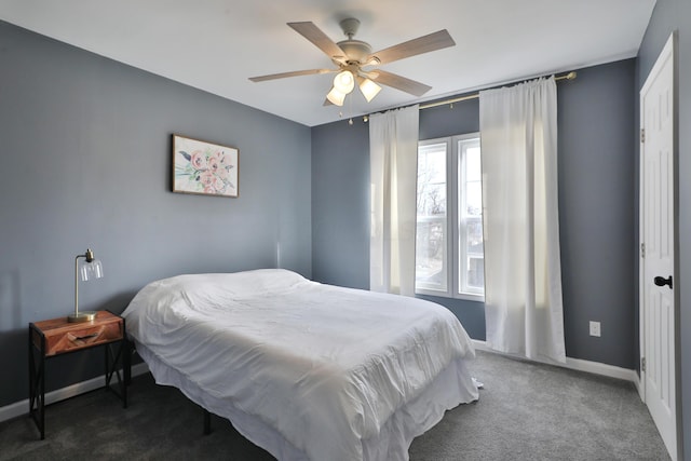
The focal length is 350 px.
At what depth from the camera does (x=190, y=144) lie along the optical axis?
327 cm

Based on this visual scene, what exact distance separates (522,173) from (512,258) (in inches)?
30.2

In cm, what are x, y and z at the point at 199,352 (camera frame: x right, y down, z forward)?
(-88, 74, 211)

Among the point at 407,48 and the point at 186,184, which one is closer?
the point at 407,48

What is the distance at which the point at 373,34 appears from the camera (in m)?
2.39

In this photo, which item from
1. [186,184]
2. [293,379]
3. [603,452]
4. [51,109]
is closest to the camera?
[293,379]

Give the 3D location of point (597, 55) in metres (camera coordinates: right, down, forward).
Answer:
(1.97, -1.36, 2.73)

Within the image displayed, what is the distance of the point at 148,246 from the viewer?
3021 mm

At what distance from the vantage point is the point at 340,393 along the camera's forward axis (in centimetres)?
147

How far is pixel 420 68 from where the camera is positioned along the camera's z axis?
2.93 meters

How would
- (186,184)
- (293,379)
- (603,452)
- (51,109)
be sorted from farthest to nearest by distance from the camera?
(186,184)
(51,109)
(603,452)
(293,379)

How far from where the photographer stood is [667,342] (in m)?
1.91

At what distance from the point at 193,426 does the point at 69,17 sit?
8.86ft

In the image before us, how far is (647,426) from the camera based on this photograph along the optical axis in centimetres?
216

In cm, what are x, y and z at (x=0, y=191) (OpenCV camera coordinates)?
(-223, -25, 227)

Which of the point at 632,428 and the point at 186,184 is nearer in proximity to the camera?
the point at 632,428

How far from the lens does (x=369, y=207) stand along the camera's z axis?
163 inches

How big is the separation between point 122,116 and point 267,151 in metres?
1.50

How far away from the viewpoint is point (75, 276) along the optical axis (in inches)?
102

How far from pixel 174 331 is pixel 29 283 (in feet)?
3.52

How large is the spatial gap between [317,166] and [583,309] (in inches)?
128

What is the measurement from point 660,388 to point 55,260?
402 cm
